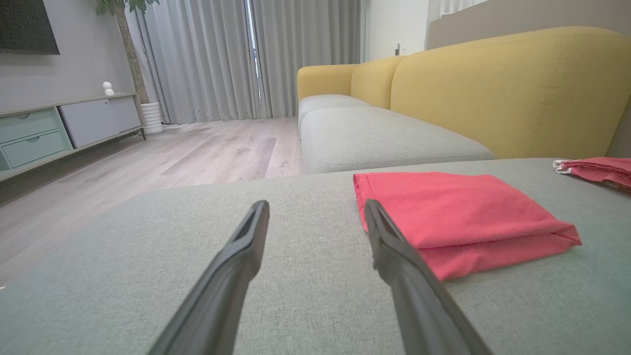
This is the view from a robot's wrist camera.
Query: Please report the distance between the lens and the point at (95, 160). Answer in metres. No need to be exact. Just the number.
Result: 2.0
Query: Please report the distance between the lens and the point at (264, 98). Answer in metres. No need to be exact. Just the number.
Result: 3.5
Query: Please report the distance between the lens and the point at (297, 132). Answer in metres. No need to be exact. Just the number.
Result: 2.6
